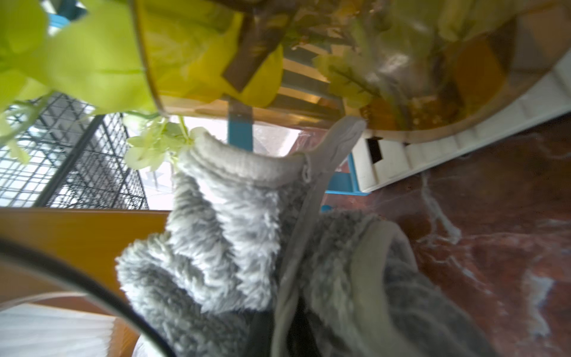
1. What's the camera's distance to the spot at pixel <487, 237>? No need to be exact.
Estimated at 0.12 meters.
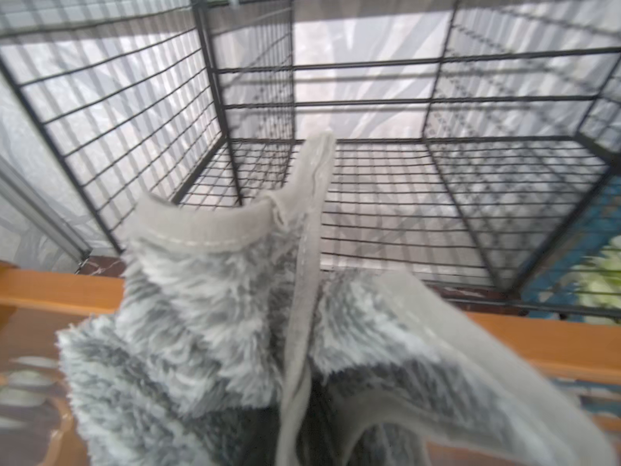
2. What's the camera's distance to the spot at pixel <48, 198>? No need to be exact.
Estimated at 0.45 meters.
